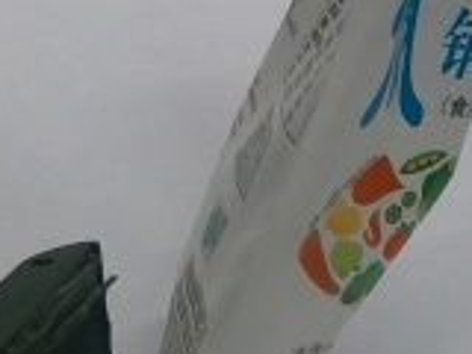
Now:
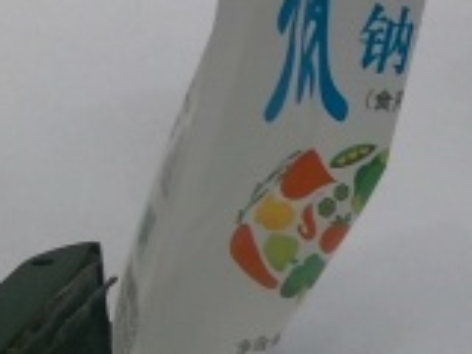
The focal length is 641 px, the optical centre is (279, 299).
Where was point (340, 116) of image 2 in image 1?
[415, 122]
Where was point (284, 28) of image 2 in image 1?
[395, 32]
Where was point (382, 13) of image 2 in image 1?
[467, 17]
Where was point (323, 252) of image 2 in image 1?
[384, 259]
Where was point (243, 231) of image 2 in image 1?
[313, 237]
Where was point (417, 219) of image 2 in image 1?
[451, 223]
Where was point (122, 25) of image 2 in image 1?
[148, 12]
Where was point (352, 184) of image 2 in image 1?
[419, 191]
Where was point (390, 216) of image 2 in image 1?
[425, 219]
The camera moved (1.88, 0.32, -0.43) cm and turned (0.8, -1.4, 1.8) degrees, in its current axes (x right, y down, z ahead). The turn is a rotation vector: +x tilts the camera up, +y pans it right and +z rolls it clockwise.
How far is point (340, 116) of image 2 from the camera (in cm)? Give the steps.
Same point in image 1: (415, 122)
Lens distortion: small
Corrected for the turn = (415, 122) rotated by (-0.8, 1.4, -1.8) degrees = (425, 126)
Shift in x = 425 - 340 = 85 px
Pixels from centre = 425 - 279 = 146 px
Depth = (focal length · move right - pixels from centre · move ahead) / shift = (641 · 1.88 - 146 · (-0.43)) / 85 = (1205.08 - (-62.78)) / 85 = 1267.86 / 85 = 14.9 cm
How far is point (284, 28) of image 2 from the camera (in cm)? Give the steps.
Same point in image 1: (395, 32)
Lens distortion: small
Corrected for the turn = (395, 32) rotated by (-0.8, 1.4, -1.8) degrees = (402, 38)
Shift in x = 402 - 284 = 118 px
Pixels from centre = 402 - 279 = 123 px
Depth = (focal length · move right - pixels from centre · move ahead) / shift = (641 · 1.88 - 123 · (-0.43)) / 118 = (1205.08 - (-52.89)) / 118 = 1257.97 / 118 = 10.7 cm
